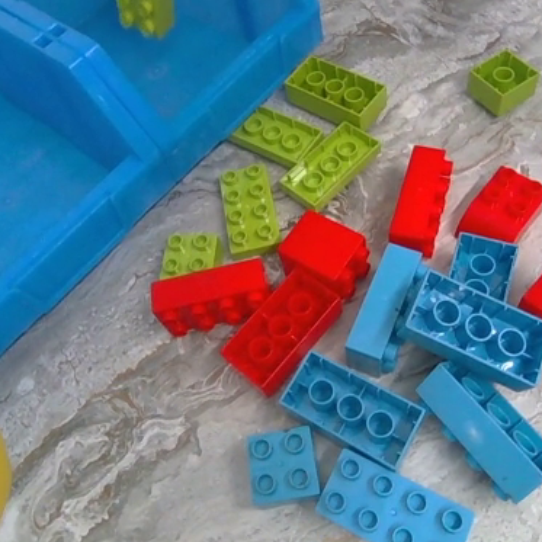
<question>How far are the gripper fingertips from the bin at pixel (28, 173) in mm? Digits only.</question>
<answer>386</answer>
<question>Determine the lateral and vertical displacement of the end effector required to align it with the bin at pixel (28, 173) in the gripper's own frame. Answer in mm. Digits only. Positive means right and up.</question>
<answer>(-191, -61)</answer>
